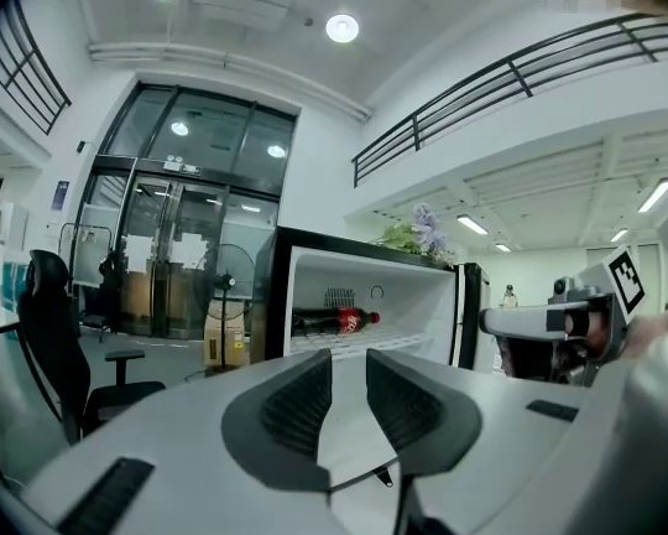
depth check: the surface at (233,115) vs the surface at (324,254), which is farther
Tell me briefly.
The surface at (233,115).
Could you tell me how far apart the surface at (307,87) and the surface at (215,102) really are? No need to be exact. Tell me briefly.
My estimate is 1.8 m.
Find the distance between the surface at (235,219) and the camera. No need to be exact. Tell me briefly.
Maybe 2.9 m.
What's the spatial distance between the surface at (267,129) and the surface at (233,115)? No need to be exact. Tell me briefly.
Looks like 0.7 m.
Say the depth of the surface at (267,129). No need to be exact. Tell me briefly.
Around 3.0 m.
